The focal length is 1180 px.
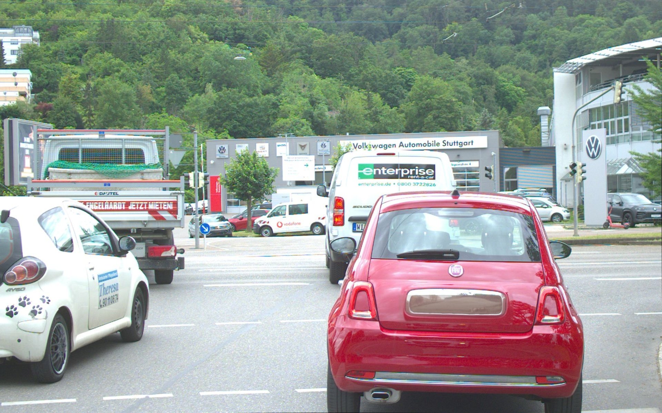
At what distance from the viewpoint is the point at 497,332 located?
6862 millimetres

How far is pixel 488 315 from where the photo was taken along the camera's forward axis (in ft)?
22.7

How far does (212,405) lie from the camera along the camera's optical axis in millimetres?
8297

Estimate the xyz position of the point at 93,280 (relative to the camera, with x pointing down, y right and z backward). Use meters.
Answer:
(0.64, -1.94, -9.75)

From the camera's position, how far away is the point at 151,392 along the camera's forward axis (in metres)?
8.90

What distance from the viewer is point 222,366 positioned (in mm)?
10095

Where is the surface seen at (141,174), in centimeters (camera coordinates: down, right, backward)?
(-41, -282, -1778)

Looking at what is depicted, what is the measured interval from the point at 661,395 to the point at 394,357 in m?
2.99

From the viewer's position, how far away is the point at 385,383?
22.4 ft

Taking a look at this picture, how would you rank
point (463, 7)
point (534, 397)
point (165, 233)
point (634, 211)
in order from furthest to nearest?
point (634, 211) → point (463, 7) → point (165, 233) → point (534, 397)

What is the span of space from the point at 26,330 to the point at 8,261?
0.53m

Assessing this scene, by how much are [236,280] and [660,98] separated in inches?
2491

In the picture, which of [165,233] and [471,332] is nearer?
[471,332]

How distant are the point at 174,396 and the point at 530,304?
298 centimetres

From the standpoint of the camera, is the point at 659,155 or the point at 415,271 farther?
the point at 659,155

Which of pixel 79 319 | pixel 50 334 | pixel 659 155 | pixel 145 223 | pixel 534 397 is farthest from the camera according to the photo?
pixel 659 155

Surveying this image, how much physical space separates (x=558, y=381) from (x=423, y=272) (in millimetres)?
1014

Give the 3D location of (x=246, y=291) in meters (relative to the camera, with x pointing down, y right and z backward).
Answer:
(1.24, -1.15, -16.47)

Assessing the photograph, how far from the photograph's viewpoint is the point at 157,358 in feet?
34.8

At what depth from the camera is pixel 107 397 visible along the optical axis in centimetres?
867

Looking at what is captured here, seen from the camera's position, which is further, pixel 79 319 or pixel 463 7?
pixel 463 7

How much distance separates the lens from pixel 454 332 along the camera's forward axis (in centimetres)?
675

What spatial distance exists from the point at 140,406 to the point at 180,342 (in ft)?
10.6
